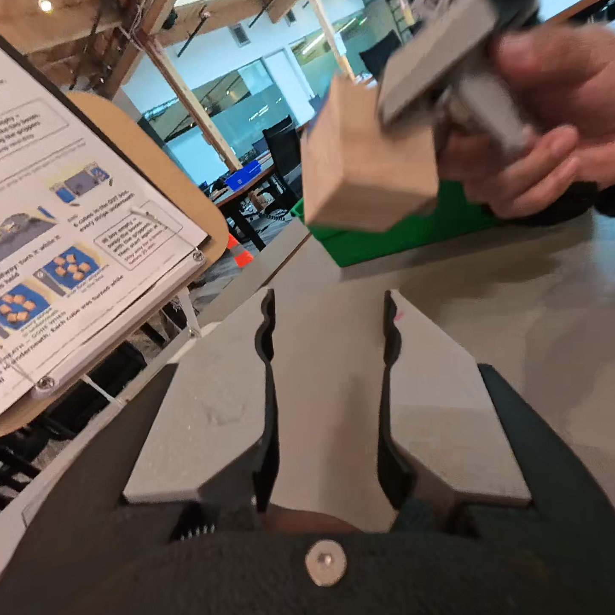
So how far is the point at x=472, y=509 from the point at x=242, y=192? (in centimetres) Just about 304.8 centimetres.
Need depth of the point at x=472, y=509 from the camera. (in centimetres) I'd say 5.7 centimetres.
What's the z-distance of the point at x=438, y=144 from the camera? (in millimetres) Close to 194 millimetres.
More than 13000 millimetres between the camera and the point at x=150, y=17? No.
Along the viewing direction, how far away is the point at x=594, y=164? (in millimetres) Around 187 millimetres.
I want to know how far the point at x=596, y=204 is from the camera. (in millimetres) It's about 233 millimetres away.
